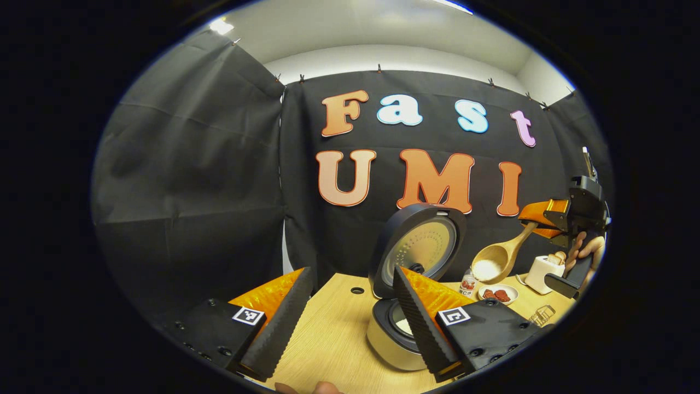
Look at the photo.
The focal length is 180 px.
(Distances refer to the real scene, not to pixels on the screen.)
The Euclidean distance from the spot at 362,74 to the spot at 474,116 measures 69.2 cm.
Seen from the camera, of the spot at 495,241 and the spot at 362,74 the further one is the spot at 362,74.
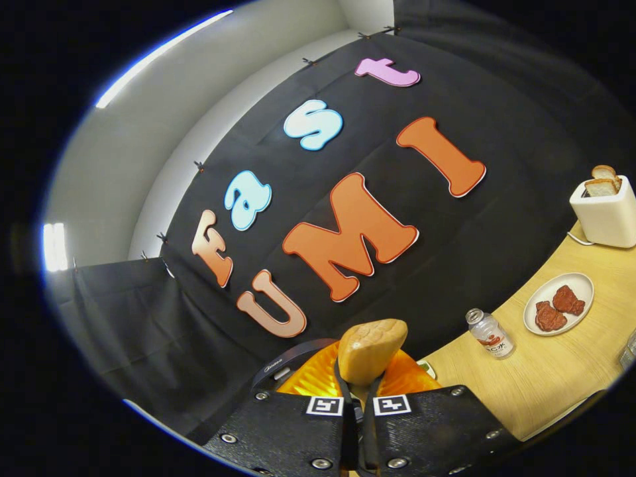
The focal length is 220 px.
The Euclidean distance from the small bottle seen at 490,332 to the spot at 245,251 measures 79.7 cm.
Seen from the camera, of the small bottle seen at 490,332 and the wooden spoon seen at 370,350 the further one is the small bottle.
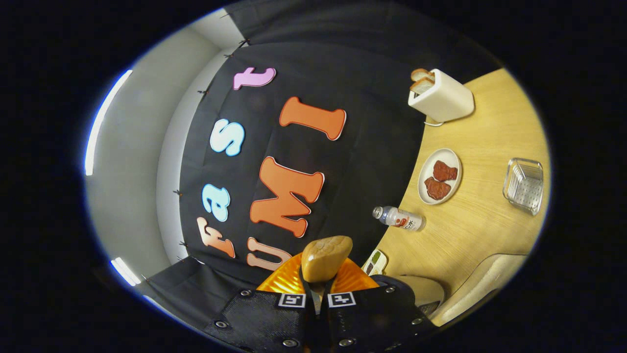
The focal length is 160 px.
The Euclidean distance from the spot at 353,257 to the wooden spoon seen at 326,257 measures 76.5 cm.
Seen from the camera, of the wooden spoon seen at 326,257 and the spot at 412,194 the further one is the spot at 412,194.
